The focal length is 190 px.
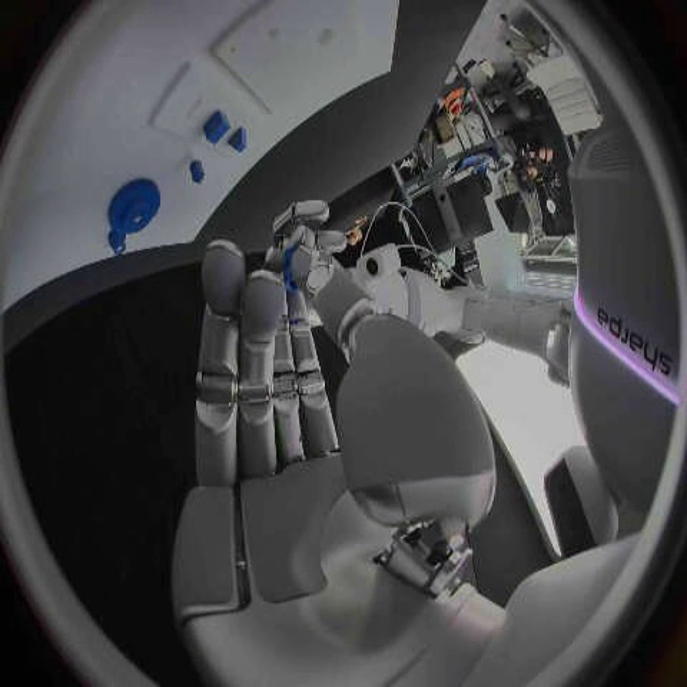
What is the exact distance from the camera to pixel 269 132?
17.8 centimetres

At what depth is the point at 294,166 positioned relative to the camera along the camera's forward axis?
291 mm

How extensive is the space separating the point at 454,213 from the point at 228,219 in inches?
44.78

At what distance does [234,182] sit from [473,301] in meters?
0.50

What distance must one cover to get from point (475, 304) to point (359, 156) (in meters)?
0.39

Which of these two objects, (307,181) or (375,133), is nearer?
(375,133)

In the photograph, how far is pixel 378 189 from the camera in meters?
1.19

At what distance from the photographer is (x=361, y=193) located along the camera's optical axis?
4.044 ft

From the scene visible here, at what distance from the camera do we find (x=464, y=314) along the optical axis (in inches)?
14.89

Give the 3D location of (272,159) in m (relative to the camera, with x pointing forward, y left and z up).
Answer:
(0.238, 0.101, 0.228)

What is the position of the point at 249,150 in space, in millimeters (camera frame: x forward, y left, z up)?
(185, 113, 197)

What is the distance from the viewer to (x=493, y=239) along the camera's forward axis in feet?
7.46

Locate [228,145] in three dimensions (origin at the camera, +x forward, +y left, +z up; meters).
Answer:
(0.152, 0.123, 0.178)

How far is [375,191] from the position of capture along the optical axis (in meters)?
1.19

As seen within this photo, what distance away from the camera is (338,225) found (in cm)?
134.4

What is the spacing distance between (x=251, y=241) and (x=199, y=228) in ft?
0.79

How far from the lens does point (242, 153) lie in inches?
7.14

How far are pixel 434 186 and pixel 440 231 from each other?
22.0cm

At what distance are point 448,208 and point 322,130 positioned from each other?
3.304 ft
